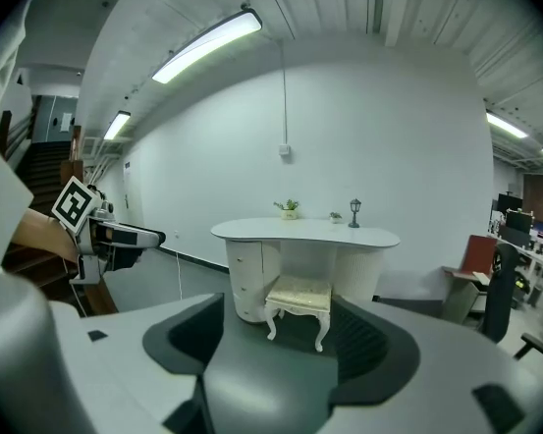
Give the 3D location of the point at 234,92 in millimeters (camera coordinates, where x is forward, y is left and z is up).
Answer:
(1419, 435, 1446)

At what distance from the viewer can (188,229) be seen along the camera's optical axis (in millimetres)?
2068

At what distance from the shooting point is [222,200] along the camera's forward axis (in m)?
1.696

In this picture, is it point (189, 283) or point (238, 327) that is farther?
point (189, 283)

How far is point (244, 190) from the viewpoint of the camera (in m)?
1.556

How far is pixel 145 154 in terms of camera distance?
7.798 feet

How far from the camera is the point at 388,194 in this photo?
1.040 meters

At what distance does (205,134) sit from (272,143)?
95.8cm

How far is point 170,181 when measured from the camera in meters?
2.086

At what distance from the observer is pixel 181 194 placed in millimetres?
2010

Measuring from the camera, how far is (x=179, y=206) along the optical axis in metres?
2.073

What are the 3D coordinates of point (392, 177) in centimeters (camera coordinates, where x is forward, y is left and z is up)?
(100.6, -99.5, 33.8)

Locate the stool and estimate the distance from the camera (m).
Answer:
[299, 295], 0.819 m

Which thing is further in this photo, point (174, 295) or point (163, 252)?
point (163, 252)

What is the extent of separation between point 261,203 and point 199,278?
1295 millimetres

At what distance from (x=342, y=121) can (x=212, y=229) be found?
138.3cm

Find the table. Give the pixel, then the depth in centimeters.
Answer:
(301, 234), 87.7 centimeters

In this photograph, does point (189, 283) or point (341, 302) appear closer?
point (341, 302)

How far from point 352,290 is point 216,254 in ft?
5.481
